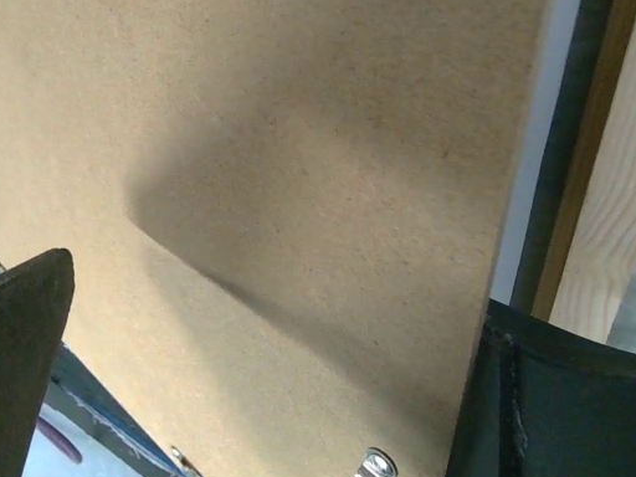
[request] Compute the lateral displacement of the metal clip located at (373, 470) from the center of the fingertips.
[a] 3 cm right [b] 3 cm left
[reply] a
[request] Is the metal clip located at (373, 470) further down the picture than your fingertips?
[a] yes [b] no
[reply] a
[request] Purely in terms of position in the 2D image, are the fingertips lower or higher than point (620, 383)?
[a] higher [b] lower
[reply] a
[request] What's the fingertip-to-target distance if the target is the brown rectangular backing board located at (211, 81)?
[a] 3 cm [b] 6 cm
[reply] b
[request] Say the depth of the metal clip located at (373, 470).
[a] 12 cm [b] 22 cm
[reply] a
